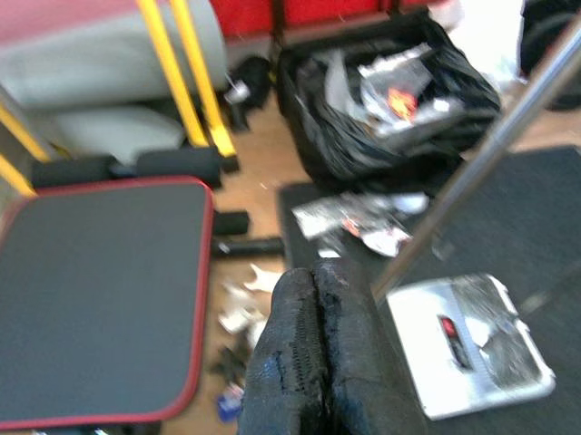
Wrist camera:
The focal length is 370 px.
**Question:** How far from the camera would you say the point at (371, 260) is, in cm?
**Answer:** About 92.3 centimetres.

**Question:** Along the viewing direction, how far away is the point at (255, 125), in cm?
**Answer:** 128.6 centimetres.

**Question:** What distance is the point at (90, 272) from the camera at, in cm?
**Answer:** About 43.8 centimetres.

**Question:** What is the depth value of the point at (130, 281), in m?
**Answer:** The camera is 0.424 metres from the point at (130, 281).

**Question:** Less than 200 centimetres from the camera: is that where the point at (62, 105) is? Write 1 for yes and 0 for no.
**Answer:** 1

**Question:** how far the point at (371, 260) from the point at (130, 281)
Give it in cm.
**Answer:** Estimated: 62.9 centimetres.

